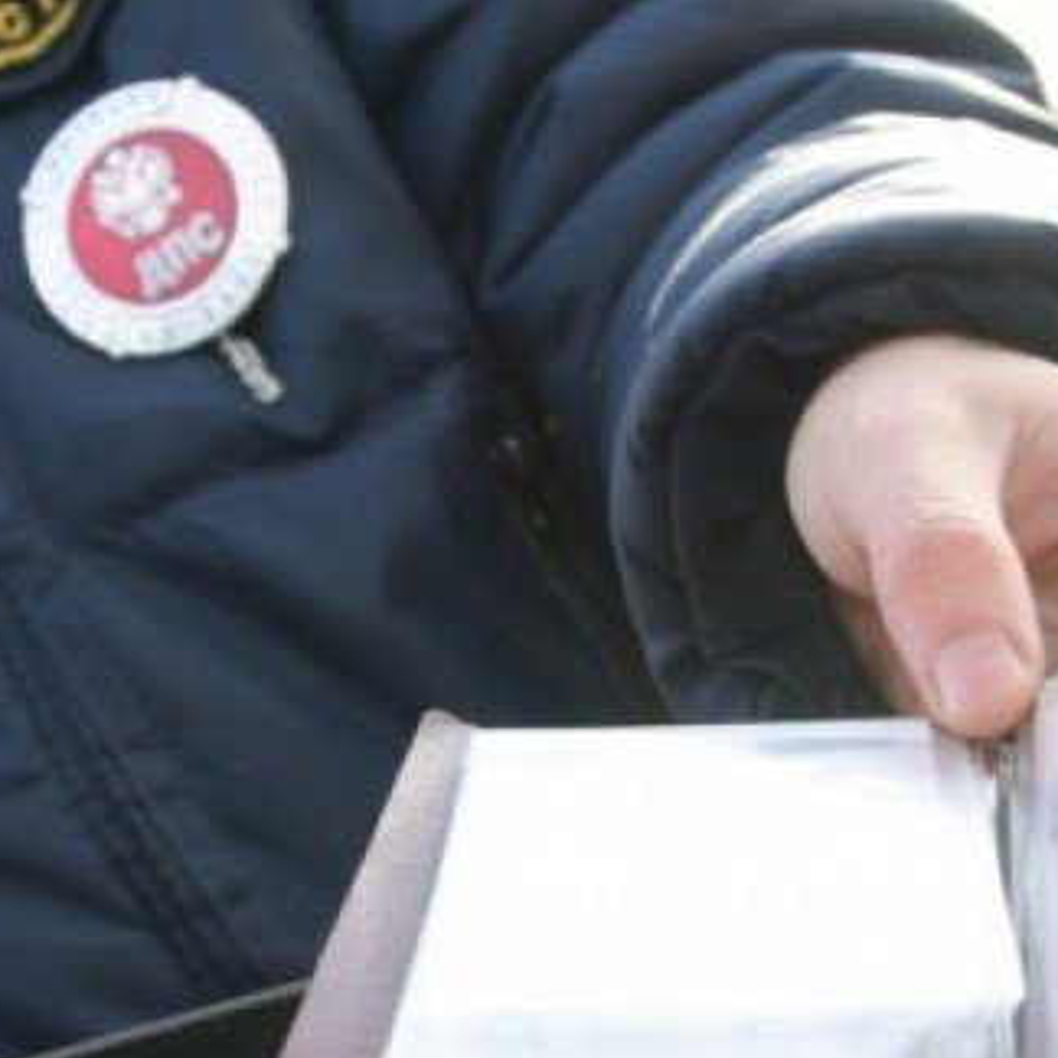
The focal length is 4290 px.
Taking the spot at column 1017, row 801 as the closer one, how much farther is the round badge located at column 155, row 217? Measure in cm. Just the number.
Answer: 23.9
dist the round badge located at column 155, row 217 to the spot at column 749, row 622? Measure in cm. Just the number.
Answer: 23.1
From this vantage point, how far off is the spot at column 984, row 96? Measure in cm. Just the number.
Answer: 114.6
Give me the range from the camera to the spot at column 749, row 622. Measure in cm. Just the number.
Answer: 106.7
